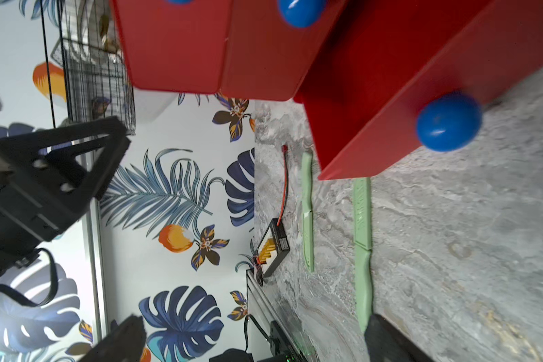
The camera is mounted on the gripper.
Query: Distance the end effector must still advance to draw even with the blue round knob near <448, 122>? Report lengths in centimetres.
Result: 6.5 centimetres.
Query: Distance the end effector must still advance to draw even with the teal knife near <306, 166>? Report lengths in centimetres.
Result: 26.4 centimetres.
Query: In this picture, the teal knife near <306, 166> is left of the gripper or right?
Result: Right.
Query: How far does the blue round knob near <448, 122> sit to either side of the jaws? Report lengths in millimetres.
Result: Right 103 millimetres.
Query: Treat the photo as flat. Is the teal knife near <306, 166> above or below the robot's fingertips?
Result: Above.
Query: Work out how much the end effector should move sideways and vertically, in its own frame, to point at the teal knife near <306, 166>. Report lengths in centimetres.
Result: Right 7.1 centimetres, down 2.5 centimetres.
